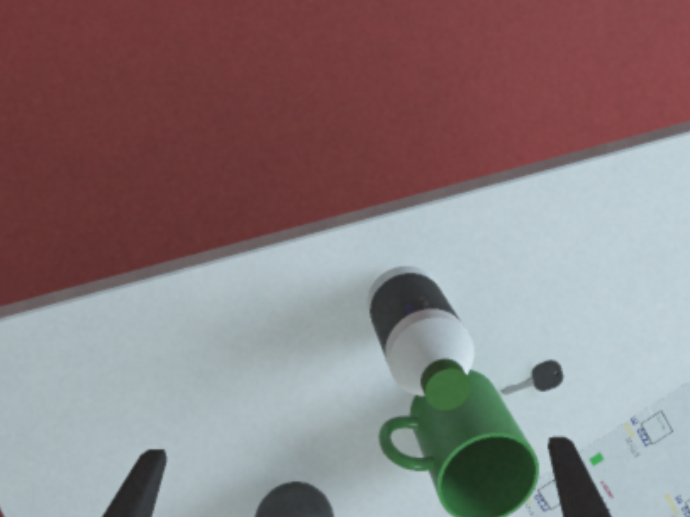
Question: please estimate depth for the key @ (539,378)
Report lengths in cm.
Answer: 62.4 cm

Question: Estimate depth: the mug @ (478,468). Report lengths in cm.
Answer: 60.8 cm

Question: the bottle @ (421,336) further than 90 cm from cam
(Y/N)
Answer: N

Question: Estimate the true distance between the bottle @ (421,336) and the key @ (539,378). Report lengths in cm.
Answer: 19.7 cm

Question: Where along the depth axis is point (16,117), counting from the camera in cm?
Answer: 112.0 cm

Question: Let me know the depth of point (621,300). Report lengths in cm.
Answer: 61.1 cm

Question: At what distance from the camera does point (550,78) appear in cm?
Answer: 120.6 cm

